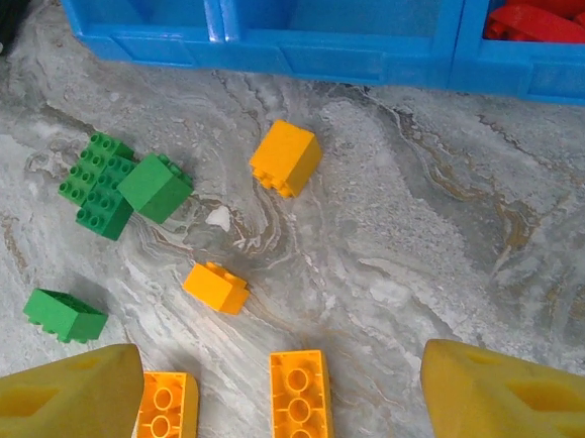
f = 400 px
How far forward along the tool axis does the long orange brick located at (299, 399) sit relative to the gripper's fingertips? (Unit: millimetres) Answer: about 87 millimetres
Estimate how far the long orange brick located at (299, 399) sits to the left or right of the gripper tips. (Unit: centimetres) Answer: 1.1 centimetres right
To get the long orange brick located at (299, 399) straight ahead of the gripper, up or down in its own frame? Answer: down
